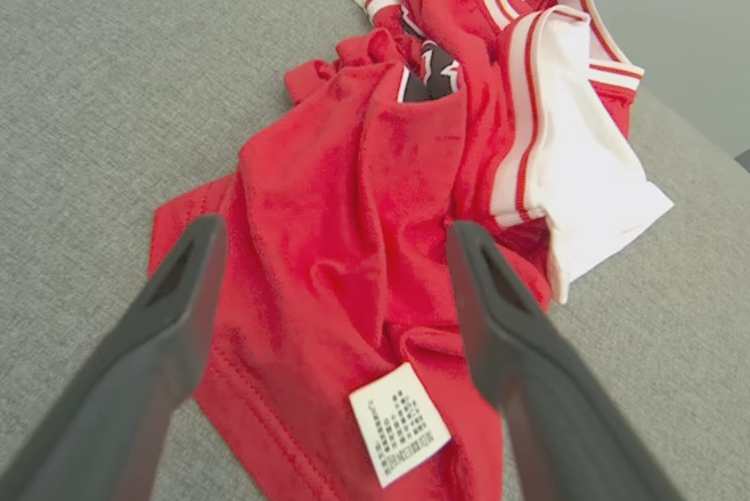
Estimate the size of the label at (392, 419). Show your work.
Real span: about 2.5 cm
Opposite edges: (371, 384), (419, 464)
Span in the image = sqrt((419 - 371)^2 + (464 - 384)^2) = 93 px
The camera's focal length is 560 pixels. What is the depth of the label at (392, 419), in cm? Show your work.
Distance from the camera = focal length * real span / span in the image = 560 * 2.5 / 93 = 15.1 cm
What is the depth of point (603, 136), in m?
0.267
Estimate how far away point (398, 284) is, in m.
0.190
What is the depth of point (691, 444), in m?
0.223
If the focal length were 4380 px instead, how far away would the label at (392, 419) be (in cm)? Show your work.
Distance from the camera = focal length * real span / span in the image = 4380 * 2.5 / 93 = 117.7 cm
